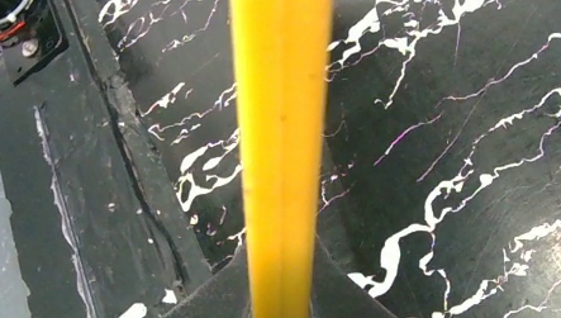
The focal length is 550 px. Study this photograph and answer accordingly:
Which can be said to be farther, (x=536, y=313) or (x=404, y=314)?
(x=404, y=314)

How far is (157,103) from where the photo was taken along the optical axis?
44.7cm

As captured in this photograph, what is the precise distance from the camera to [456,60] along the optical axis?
0.345 metres

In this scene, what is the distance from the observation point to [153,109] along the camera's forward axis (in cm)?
44.6

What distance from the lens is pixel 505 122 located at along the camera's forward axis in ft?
1.041

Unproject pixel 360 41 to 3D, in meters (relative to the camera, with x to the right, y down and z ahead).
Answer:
(0.056, -0.082, 0.382)

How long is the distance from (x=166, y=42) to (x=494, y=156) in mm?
286

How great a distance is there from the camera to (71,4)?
549mm

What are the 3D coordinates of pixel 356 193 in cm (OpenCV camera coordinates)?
(4.8, 2.1, 34.3)

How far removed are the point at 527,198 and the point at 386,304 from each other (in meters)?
0.097

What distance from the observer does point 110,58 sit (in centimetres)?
49.3

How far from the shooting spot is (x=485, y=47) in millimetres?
339

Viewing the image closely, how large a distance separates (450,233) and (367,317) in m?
0.242

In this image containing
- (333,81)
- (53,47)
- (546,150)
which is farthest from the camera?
(53,47)

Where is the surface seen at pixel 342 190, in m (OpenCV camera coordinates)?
(0.039, 0.020, 0.347)

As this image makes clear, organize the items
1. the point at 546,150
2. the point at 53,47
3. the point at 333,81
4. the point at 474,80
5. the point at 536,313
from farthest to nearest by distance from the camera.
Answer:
1. the point at 53,47
2. the point at 333,81
3. the point at 474,80
4. the point at 546,150
5. the point at 536,313

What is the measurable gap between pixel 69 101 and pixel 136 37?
0.278ft

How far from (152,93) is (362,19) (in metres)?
0.181

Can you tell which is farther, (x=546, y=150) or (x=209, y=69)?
(x=209, y=69)

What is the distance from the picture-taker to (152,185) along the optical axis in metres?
0.418

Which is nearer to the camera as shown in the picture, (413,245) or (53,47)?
(413,245)

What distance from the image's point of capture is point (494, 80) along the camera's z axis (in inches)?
12.98

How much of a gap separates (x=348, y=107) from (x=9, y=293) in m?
0.309
